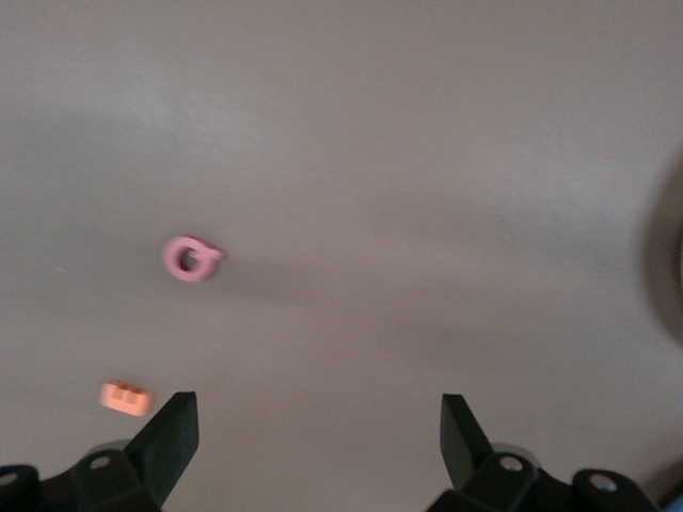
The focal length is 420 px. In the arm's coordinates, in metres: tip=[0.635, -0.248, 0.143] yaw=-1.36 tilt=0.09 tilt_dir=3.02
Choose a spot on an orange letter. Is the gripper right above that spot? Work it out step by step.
Orange letter: pixel (127, 397)
Spot straight below the gripper: (337, 309)
Offset right in the image: about -0.166 m
Offset up in the image: about -0.070 m
Image right, in the arm's axes = (cos(yaw), sin(yaw)) = (cos(-1.36), sin(-1.36)) = (0.209, -0.978)
Image up, in the arm's axes = (-sin(yaw), cos(yaw)) = (0.978, 0.209)
Move = offset right * image right + offset up * image up = -0.166 * (0.209, -0.978) + (-0.070) * (0.978, 0.209) = (-0.103, 0.148) m
Goal = tip + move = (0.635, -0.248) + (-0.103, 0.148) = (0.532, -0.100) m
Length of the move = sqrt((-0.103)^2 + 0.148^2) = 0.180 m
Lined up (within 0.02 m)? 0.180 >= 0.02, so no
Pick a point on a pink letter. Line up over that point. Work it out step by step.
Pink letter: pixel (191, 258)
Spot straight below the gripper: (337, 309)
Offset right in the image: about -0.106 m
Offset up in the image: about 0.040 m
Image right, in the arm's axes = (cos(yaw), sin(yaw)) = (cos(-1.36), sin(-1.36)) = (0.209, -0.978)
Image up, in the arm's axes = (-sin(yaw), cos(yaw)) = (0.978, 0.209)
Move = offset right * image right + offset up * image up = -0.106 * (0.209, -0.978) + 0.040 * (0.978, 0.209) = (0.017, 0.112) m
Goal = tip + move = (0.635, -0.248) + (0.017, 0.112) = (0.652, -0.136) m
Length of the move = sqrt(0.017^2 + 0.112^2) = 0.113 m
Already lined up (within 0.02 m)? 0.113 >= 0.02, so no
